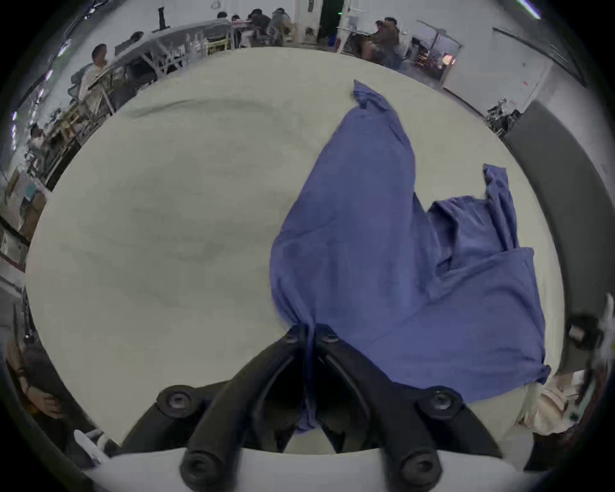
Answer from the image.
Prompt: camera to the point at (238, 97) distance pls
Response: 25.0 cm

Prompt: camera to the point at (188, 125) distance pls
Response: 20.9 cm

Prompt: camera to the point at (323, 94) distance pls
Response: 28.1 cm

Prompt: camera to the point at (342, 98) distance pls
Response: 28.1 cm

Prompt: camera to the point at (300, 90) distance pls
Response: 27.8 cm

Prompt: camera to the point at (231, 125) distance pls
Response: 21.0 cm

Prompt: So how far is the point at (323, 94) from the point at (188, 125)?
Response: 25.9 cm

